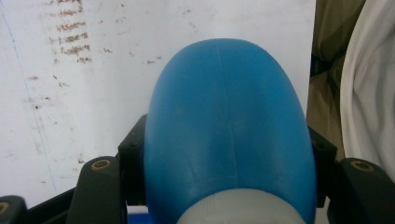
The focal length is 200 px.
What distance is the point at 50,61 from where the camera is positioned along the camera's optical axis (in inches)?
8.27

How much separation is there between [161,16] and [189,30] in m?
0.030

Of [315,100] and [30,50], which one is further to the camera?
[315,100]

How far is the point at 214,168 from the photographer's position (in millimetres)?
63

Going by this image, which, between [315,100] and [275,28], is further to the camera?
[315,100]

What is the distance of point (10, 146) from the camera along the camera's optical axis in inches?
9.29

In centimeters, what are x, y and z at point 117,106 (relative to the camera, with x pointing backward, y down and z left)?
(-22.2, -0.6, 8.7)

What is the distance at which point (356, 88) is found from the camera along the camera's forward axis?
0.944ft

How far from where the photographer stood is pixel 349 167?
0.228 ft

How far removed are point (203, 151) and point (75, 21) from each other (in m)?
0.209

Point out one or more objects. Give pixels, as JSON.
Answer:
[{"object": "bottle", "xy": [228, 116]}]

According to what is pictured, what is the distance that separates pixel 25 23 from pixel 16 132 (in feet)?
0.398

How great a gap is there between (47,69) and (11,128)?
0.280 feet

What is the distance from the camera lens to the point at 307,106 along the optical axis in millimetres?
339

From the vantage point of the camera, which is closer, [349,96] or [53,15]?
[53,15]

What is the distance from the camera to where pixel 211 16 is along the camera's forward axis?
197 millimetres

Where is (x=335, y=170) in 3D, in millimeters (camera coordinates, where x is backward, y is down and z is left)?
(-74, 22, -52)

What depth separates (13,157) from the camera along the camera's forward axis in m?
0.240
